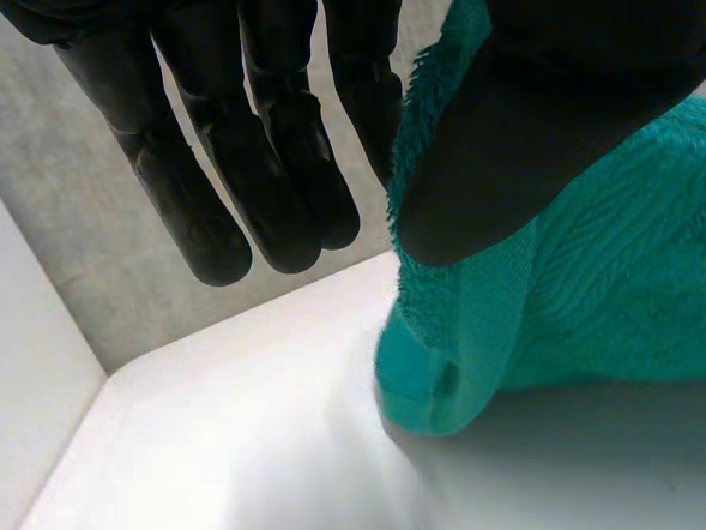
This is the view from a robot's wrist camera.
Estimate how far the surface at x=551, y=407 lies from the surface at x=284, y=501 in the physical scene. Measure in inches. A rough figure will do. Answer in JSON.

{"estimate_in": 7}

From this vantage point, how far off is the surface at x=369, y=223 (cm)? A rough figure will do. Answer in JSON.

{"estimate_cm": 70}

